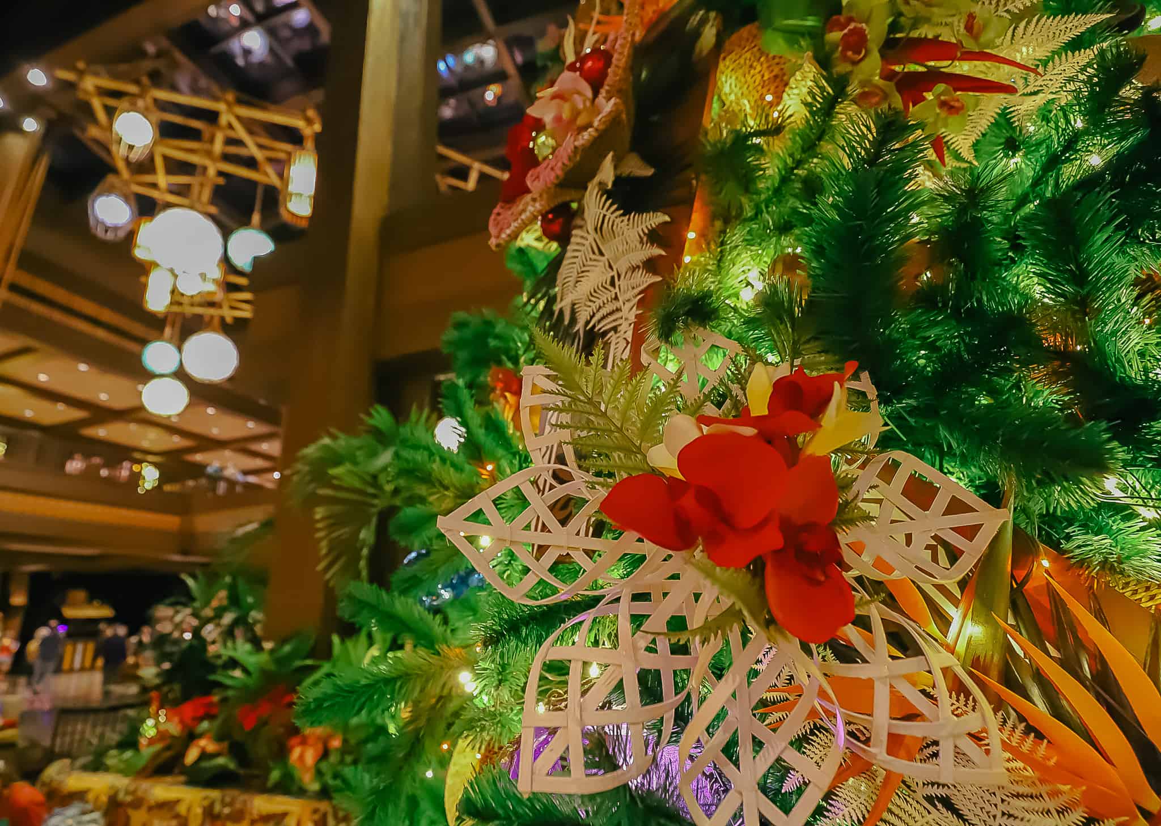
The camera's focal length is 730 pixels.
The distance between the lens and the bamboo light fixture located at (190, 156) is 455.1 cm.
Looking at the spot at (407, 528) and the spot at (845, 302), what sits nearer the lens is the spot at (845, 302).
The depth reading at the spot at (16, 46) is 404.5 cm.
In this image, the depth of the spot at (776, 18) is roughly 92.1 cm.
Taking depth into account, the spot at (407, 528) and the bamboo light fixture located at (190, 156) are 438.5 cm apart.
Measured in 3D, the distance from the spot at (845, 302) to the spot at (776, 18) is 48.3 cm.
